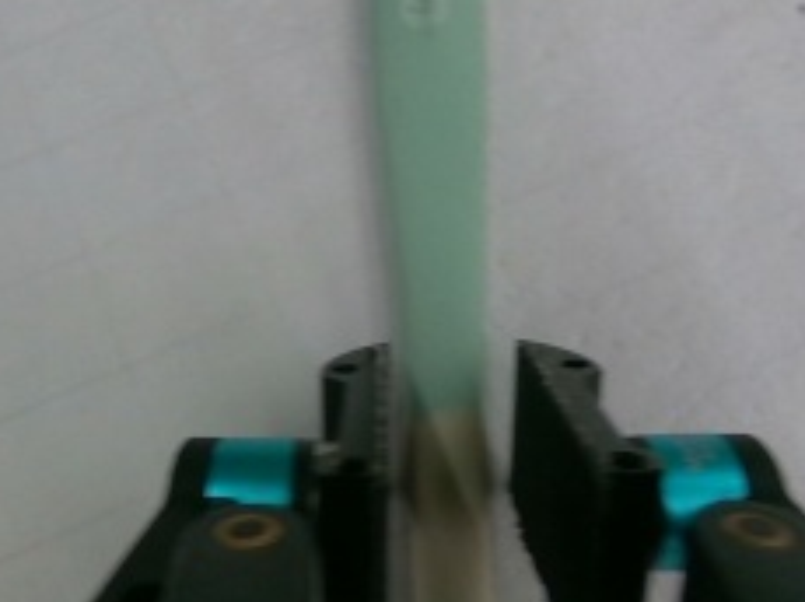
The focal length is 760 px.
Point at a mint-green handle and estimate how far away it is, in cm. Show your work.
Position in the image: (432, 176)
Opposite edges: (386, 189), (484, 189)
Size in the image = 484 - 386 = 98 px
Real size ≈ 1.5 cm
Depth = focal length · real size / size in the image = 760 · 1.5 / 98 = 11.6 cm
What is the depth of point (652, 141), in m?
0.12
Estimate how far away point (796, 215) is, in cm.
11.8
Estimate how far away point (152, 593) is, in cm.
6.5
